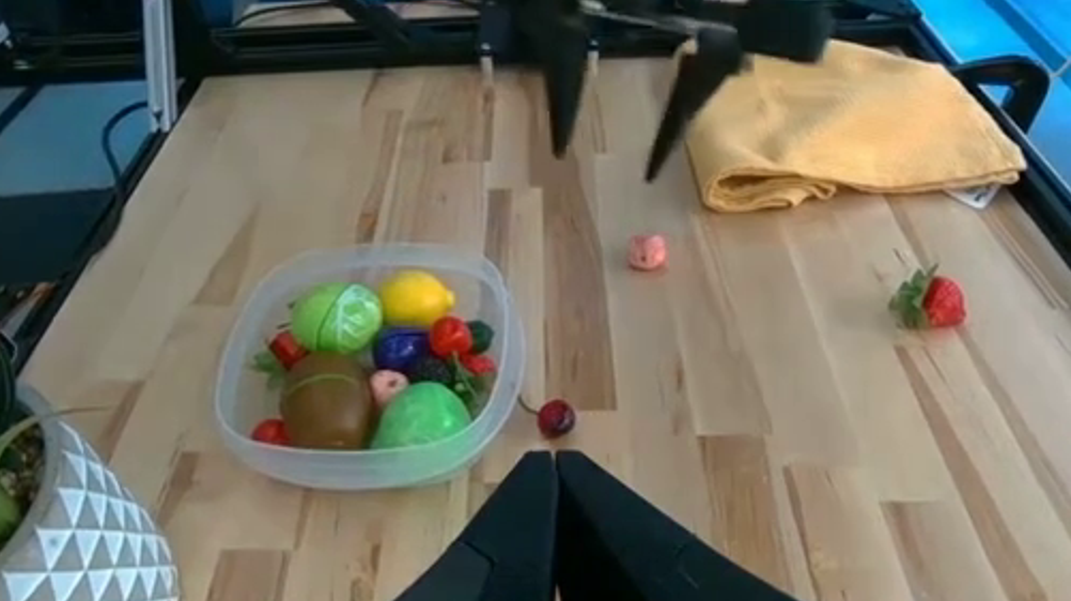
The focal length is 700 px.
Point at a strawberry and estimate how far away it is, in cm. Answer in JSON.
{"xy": [924, 304], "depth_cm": 43.3}
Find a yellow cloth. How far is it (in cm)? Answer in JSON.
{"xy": [862, 122], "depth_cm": 53.7}
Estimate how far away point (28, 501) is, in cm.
26.2
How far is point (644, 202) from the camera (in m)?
0.544
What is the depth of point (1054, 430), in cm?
38.7
